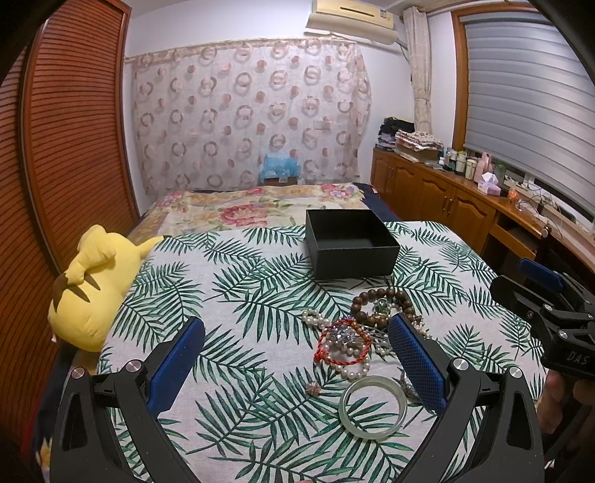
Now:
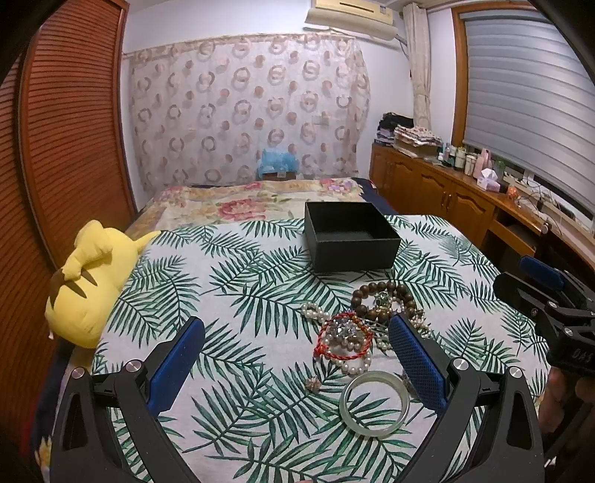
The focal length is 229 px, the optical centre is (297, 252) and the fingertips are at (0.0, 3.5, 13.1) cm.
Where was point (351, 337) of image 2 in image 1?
[351, 343]
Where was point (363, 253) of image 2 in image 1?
[363, 260]
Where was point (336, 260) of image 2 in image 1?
[337, 267]
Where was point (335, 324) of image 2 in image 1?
[335, 331]
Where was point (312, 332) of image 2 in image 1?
[313, 338]
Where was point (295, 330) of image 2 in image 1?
[296, 336]
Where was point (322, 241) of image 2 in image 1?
[323, 249]
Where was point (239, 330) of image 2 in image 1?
[242, 335]
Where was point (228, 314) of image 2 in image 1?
[231, 320]
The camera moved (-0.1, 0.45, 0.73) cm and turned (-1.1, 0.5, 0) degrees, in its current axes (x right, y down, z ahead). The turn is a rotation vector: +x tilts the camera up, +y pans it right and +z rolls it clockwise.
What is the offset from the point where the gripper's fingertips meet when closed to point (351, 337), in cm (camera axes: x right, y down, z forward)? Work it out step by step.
Match in image 1: (351, 343)
Lens distortion: small
Without the rotation = (351, 343) rotated by (1.1, -0.5, 0) degrees = (349, 338)
Shift in x = 349 - 351 = -2 px, too small to triangulate
Estimated depth: about 23.5 cm
Right of the camera: about 6.0 cm
Down from the camera: about 9.3 cm
Offset = (right, down, depth) - fingertips = (6.0, 9.3, 23.5) - (0.0, 3.5, 13.1) = (6.0, 5.8, 10.4) cm
Between the fingers? no
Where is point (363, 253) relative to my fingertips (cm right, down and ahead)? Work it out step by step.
Match in image 1: (363, 260)
Lens distortion: small
Without the rotation = (363, 260) rotated by (1.1, -0.5, 0) degrees = (361, 256)
Shift in y = 256 - 253 = 3 px, too small to triangulate
Estimated depth: about 31.6 cm
Right of the camera: about 9.4 cm
Down from the camera: about 0.0 cm
Offset = (right, down, depth) - fingertips = (9.4, 0.0, 31.6) - (0.0, 3.5, 13.1) = (9.4, -3.5, 18.5) cm
Between the fingers? no
